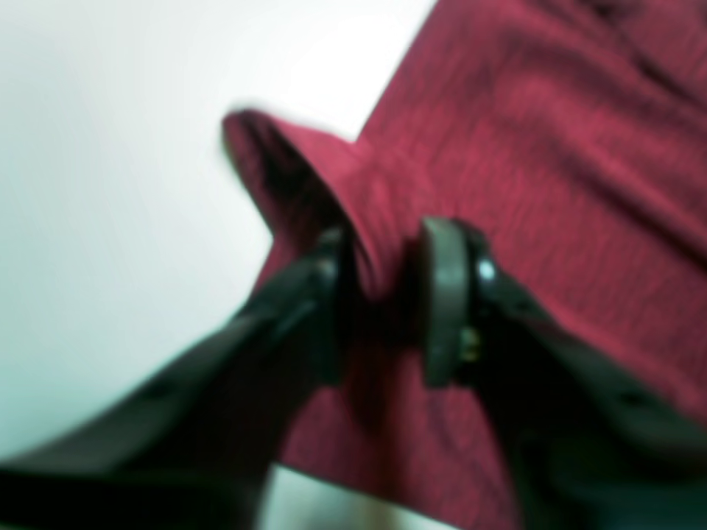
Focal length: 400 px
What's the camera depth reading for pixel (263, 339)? Close to 7.6 cm.
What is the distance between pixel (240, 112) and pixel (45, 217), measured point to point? I get 7.3 cm.
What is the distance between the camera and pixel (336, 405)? It's about 13.9 cm away.
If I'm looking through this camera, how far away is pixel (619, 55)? Depth: 15.8 cm.
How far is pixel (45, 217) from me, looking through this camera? It's 14.2 cm away.
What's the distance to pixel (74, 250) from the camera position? Roughly 14.2 cm.
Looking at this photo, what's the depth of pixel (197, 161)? Maybe 14.8 cm.
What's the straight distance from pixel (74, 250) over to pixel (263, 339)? Around 10.2 cm, point to point.
